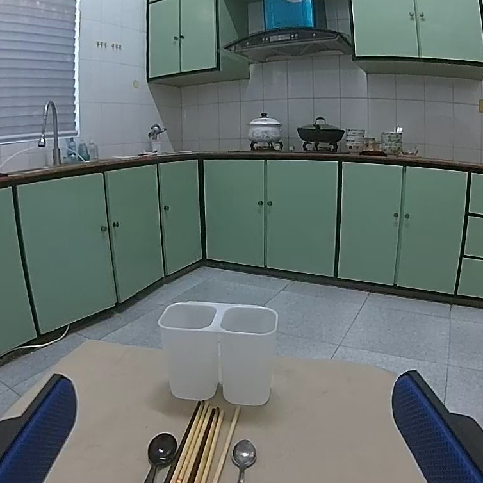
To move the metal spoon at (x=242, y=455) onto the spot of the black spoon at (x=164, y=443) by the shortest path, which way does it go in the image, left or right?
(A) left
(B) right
A
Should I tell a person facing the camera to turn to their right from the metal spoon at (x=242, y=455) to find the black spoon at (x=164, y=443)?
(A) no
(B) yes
B
